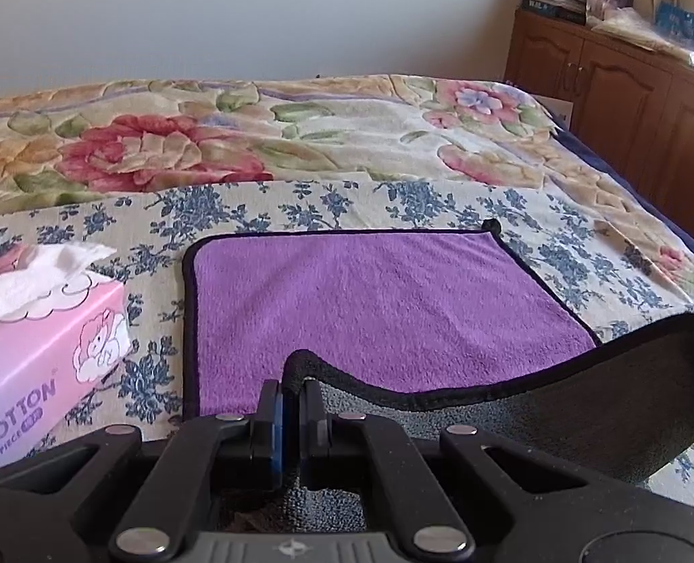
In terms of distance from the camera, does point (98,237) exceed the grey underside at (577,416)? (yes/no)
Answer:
Yes.
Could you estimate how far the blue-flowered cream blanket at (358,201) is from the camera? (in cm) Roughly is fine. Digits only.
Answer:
49
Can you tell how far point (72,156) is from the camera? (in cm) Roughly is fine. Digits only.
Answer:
55
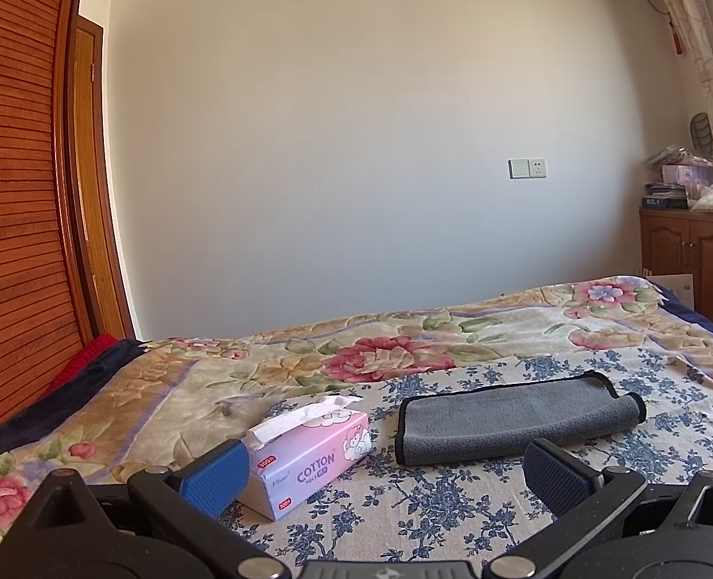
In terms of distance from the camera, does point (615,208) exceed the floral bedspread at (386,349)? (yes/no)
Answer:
Yes.
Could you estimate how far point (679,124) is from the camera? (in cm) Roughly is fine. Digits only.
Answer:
160
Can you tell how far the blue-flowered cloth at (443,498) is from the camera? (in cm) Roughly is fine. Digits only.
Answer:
36
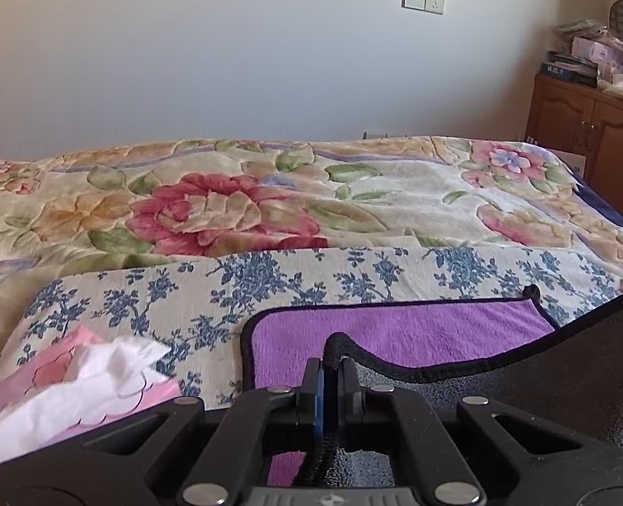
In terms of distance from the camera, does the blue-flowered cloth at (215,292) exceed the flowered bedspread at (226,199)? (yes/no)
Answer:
No.
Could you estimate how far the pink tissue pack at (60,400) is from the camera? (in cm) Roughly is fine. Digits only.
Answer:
15
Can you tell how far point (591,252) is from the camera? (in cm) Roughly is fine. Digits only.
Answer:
55
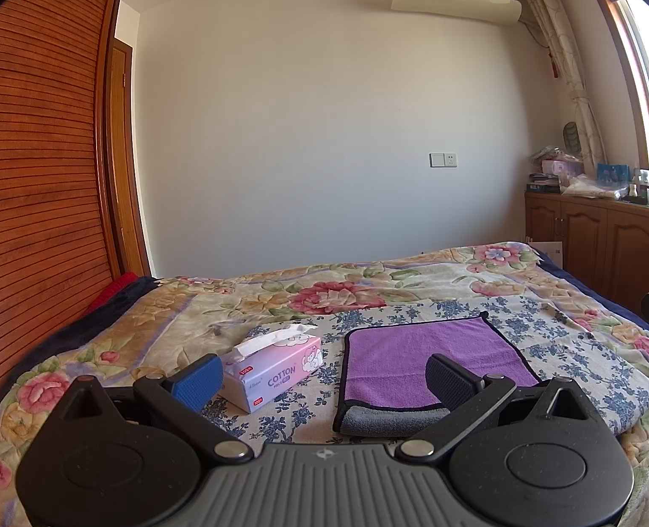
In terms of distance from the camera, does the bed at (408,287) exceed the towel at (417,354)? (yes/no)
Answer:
Yes.
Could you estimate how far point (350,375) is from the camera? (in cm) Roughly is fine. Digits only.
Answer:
44
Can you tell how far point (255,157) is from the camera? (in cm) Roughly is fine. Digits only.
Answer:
174
